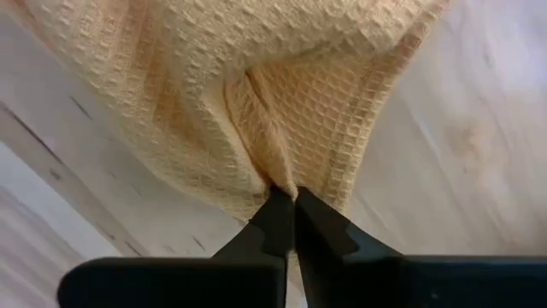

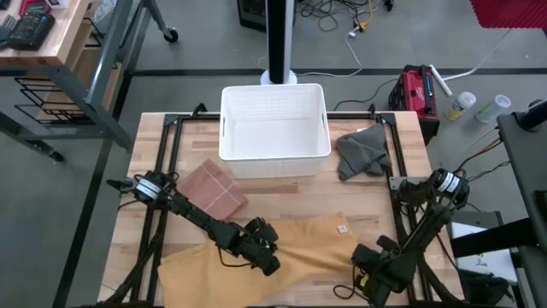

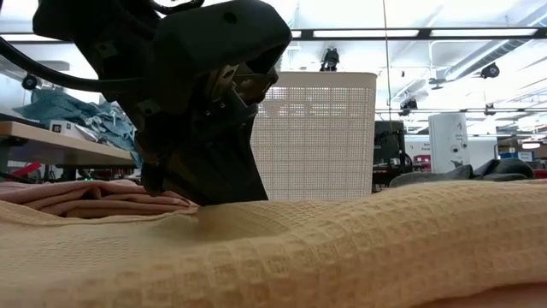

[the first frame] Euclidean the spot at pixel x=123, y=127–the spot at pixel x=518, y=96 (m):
0.16
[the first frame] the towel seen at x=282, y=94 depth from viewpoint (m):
0.10
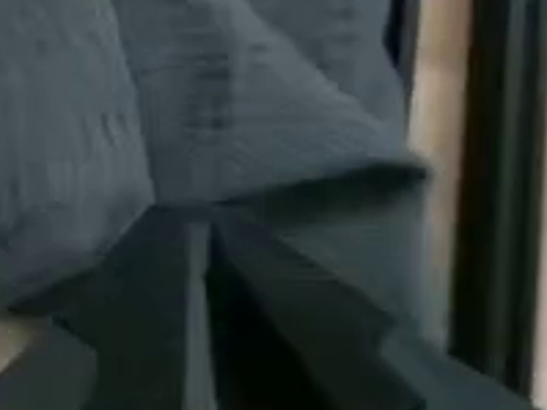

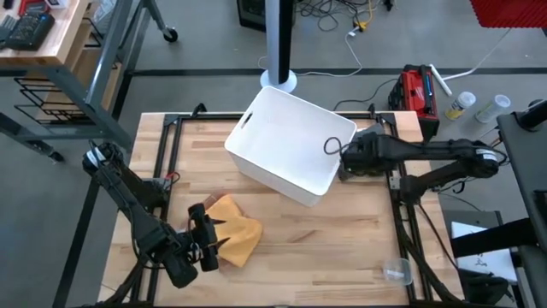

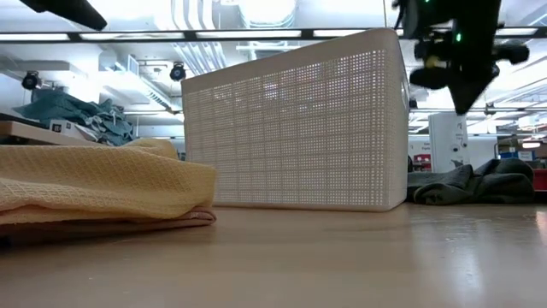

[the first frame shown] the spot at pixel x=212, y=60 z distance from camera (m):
0.09
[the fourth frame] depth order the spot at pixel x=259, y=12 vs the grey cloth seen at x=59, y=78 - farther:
spot at pixel x=259, y=12
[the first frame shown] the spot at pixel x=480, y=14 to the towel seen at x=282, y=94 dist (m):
0.08
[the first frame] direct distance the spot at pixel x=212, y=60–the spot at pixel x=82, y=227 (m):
0.08
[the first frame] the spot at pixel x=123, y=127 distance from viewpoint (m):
0.10
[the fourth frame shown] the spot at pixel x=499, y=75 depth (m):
0.32
